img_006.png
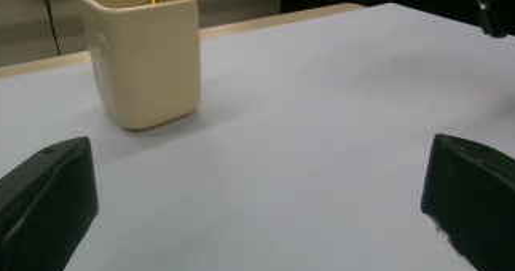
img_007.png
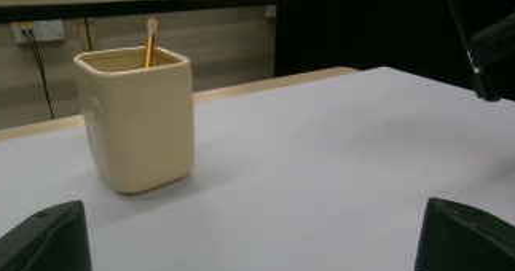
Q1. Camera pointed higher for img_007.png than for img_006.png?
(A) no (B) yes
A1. (B)

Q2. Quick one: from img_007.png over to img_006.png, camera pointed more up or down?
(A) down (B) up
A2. (A)

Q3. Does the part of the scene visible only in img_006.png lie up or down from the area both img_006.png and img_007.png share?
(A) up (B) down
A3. (B)

